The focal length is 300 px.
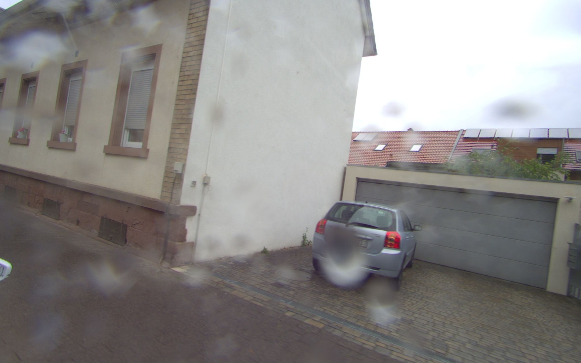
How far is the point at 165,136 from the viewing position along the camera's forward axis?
518 centimetres

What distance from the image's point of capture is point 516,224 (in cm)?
781

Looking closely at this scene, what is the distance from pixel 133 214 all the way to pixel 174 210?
121 cm

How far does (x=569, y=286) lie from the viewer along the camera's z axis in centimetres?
701

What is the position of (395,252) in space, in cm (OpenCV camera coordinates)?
(174, 101, 500)

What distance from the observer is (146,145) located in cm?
545

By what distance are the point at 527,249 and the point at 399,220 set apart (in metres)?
4.98

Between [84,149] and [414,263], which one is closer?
[84,149]

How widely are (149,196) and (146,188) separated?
0.73 ft

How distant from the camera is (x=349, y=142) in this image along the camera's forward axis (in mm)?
10428

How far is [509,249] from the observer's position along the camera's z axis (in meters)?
7.85

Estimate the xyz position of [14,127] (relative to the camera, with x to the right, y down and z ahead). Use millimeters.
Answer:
(-8447, -1813, 9076)

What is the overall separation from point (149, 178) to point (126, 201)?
2.11 ft

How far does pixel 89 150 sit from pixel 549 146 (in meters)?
29.1

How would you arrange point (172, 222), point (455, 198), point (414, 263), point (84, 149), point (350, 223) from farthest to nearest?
1. point (455, 198)
2. point (414, 263)
3. point (84, 149)
4. point (350, 223)
5. point (172, 222)

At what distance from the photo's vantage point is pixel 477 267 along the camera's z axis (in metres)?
8.17

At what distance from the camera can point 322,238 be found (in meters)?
5.54

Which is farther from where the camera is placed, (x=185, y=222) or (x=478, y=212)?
(x=478, y=212)

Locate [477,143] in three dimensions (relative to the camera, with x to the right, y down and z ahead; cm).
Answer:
(1731, -412, 2790)

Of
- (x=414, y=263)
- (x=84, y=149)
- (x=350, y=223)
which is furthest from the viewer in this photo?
(x=414, y=263)

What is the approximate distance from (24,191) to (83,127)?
321 cm

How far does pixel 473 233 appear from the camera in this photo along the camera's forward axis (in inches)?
326

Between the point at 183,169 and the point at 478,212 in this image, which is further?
the point at 478,212
